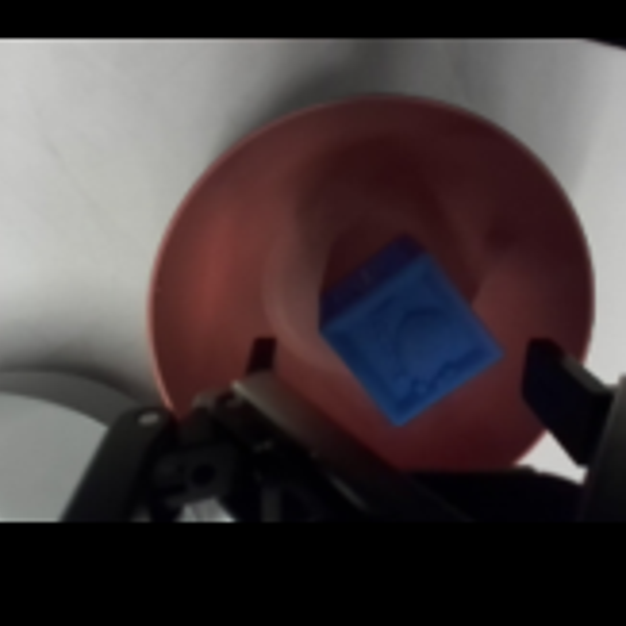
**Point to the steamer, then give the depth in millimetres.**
I can't see the steamer here.

**Which is the more distant of the blue cube and the surface at 136,232?**
Between the blue cube and the surface at 136,232, the more distant from the lens is the surface at 136,232.

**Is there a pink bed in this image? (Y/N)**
N

**What depth would a depth sensor at the camera report for the pink bowl at 224,263?**
The range from the camera to the pink bowl at 224,263 is 214 mm.

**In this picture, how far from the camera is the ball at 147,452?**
This image doesn't seem to have a ball in it.

